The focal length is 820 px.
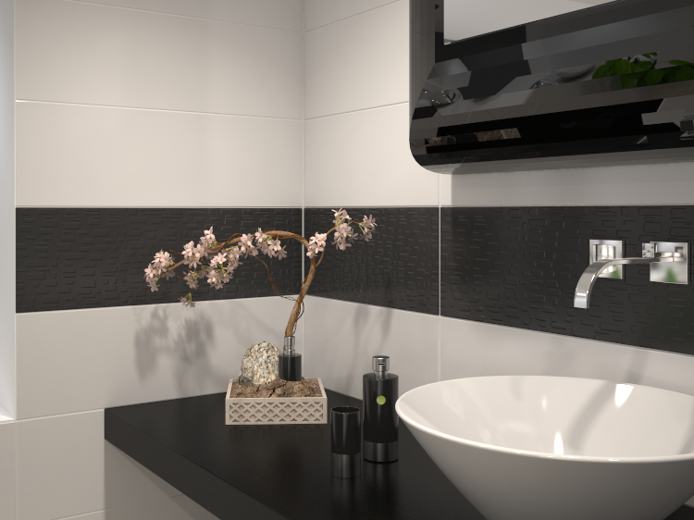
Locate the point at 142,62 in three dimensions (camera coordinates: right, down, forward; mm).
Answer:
(-582, -561, 2279)

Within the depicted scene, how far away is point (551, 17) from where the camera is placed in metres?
1.46

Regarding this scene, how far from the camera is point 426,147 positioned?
1861 mm

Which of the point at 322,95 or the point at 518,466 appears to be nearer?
the point at 518,466

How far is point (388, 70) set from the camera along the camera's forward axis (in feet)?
7.38

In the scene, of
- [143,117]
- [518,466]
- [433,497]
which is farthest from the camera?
[143,117]

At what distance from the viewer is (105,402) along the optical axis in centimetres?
227

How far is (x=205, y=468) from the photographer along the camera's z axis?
1.76 meters

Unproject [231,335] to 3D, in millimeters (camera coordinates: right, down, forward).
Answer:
(-350, 228, 2492)

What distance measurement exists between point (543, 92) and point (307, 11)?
4.12 feet

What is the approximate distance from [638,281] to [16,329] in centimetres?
152

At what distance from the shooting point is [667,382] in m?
1.60

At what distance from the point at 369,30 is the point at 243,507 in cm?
135

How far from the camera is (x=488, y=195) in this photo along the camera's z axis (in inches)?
77.2

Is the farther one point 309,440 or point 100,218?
point 100,218

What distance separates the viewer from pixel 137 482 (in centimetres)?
234

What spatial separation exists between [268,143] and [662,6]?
1445 millimetres

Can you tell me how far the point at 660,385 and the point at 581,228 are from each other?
35cm

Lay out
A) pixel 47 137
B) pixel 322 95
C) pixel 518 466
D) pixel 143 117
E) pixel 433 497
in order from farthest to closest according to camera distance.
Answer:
pixel 322 95, pixel 143 117, pixel 47 137, pixel 433 497, pixel 518 466

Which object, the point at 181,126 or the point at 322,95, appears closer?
the point at 181,126

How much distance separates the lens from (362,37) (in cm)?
234

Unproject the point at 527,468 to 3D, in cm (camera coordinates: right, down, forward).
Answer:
(25, 29, 118)

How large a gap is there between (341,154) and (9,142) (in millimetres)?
936
